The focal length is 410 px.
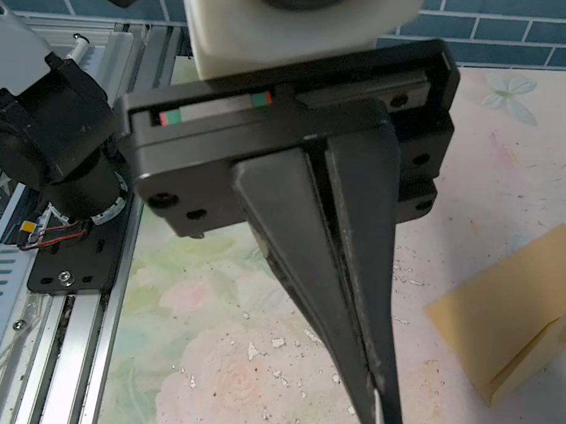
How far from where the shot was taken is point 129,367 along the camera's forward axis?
400 mm

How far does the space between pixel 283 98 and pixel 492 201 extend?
17.30 inches

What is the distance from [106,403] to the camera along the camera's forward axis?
38.5cm

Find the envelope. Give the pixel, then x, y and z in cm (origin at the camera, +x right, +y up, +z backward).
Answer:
[519,305], at (25.4, -9.4, -39.3)

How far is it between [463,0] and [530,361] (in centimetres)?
51.6

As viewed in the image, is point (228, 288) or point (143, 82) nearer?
point (228, 288)

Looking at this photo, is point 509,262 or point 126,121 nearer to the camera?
point 126,121

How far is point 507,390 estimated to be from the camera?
1.124 ft

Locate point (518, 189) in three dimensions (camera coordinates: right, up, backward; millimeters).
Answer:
(305, 29, -483)

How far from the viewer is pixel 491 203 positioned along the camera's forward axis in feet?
1.551

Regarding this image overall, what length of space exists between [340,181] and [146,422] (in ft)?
1.108

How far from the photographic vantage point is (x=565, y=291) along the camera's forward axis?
15.62 inches

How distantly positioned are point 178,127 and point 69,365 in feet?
1.177

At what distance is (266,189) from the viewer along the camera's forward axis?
0.371ft

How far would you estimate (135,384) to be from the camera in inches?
15.42

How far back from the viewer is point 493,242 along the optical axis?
442mm

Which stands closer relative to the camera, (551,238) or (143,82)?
(551,238)

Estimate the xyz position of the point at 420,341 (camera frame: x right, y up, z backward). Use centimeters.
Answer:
(13.7, -12.1, -38.3)
